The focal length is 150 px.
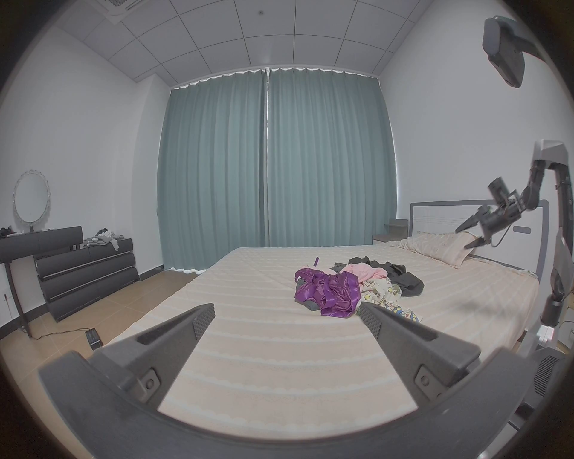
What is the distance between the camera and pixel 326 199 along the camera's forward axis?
69.76 inches

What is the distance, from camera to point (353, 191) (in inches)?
69.58

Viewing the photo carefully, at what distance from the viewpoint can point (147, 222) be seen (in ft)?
5.239

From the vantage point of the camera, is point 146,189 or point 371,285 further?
point 146,189

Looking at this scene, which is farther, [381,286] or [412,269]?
[412,269]

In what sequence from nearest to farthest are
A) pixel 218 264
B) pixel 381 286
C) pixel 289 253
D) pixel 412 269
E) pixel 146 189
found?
pixel 381 286 → pixel 412 269 → pixel 218 264 → pixel 289 253 → pixel 146 189

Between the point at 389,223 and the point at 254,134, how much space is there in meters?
2.063

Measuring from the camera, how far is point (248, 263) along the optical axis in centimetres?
102.3

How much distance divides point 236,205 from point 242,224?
9.40 inches

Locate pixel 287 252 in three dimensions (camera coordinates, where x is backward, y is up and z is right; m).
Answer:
(-1.315, -0.196, 0.015)

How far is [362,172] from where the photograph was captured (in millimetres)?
1740

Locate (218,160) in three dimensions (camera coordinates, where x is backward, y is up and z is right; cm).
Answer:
(-173.2, 85.6, -83.9)

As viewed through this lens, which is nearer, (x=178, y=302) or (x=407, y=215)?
(x=178, y=302)

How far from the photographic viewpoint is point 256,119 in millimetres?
1655

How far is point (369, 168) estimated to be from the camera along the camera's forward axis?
1738mm

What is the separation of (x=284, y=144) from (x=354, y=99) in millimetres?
1231

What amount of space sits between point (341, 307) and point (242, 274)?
0.579 meters

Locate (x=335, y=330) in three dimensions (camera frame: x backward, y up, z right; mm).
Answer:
(-387, -291, 144)

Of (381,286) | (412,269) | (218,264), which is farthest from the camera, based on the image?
(218,264)

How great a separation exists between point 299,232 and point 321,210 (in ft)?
1.203

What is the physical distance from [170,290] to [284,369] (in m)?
1.668

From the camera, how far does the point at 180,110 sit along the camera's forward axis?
5.328ft

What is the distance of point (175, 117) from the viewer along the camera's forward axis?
163.4 cm
